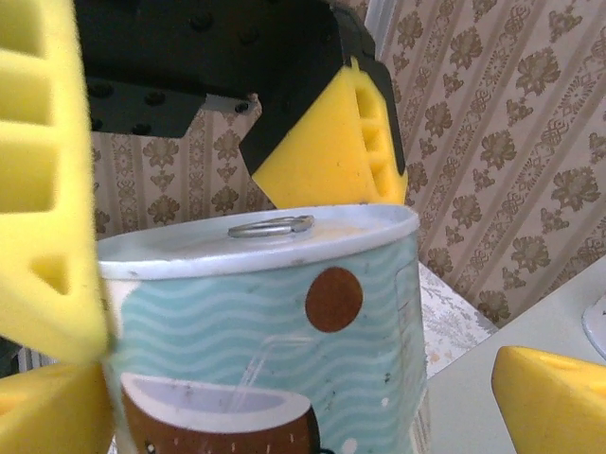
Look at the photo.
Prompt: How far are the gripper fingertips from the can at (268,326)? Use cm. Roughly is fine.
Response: 5

